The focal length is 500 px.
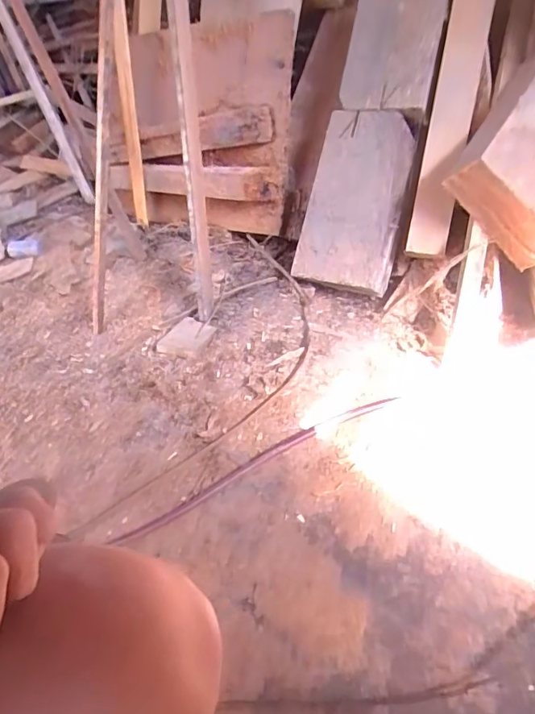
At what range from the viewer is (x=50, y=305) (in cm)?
116.7

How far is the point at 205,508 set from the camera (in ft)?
2.369

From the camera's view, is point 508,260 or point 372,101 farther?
point 372,101

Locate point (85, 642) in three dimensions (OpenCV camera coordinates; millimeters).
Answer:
(-84, 131, 229)

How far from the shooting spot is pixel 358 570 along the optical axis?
63.0 cm

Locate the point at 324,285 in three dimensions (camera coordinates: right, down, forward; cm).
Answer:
(12.1, -15.2, 106.7)

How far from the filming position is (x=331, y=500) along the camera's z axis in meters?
0.709

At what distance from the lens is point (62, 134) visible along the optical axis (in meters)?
1.594

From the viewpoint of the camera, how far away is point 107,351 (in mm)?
1028

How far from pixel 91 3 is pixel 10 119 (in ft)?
1.684

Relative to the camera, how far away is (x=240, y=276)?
1136mm

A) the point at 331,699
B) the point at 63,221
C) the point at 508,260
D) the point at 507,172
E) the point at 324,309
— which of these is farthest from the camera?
the point at 63,221

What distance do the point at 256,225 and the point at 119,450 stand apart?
0.683 m

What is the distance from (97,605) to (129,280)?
3.456ft

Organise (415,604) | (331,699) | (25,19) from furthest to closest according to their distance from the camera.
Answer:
(25,19) > (415,604) > (331,699)

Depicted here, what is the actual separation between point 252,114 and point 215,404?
0.739 m

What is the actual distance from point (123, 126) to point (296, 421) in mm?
912

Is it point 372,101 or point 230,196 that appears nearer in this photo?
point 372,101

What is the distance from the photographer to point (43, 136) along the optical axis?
181.4cm

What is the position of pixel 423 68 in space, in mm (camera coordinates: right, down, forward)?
(315, -583, 1010)

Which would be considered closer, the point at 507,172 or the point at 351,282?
the point at 507,172

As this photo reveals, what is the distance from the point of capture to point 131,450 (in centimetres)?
82.3

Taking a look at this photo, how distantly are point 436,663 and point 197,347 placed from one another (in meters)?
0.637
